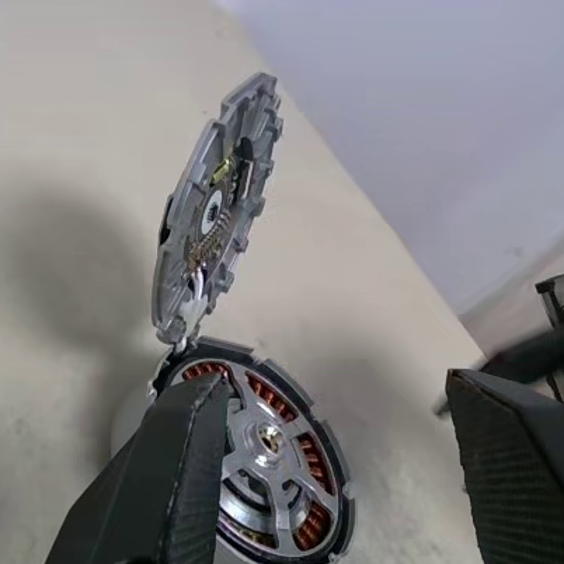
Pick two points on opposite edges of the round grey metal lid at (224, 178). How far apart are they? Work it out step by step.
Physical span ≈ 8.9 cm
Edges: (159, 338), (267, 76)
Span in the image = √((267 - 159)² + (338 - 76)²) = 283 px
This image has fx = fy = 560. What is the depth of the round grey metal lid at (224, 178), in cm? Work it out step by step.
Distance = focal length × physical span / span in the image = 560 × 8.9 / 283 = 17.6 cm
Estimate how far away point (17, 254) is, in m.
0.207
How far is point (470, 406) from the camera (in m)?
0.096
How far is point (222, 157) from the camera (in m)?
0.173
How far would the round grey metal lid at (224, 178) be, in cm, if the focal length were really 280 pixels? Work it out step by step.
Distance = focal length × physical span / span in the image = 280 × 8.9 / 283 = 8.8 cm
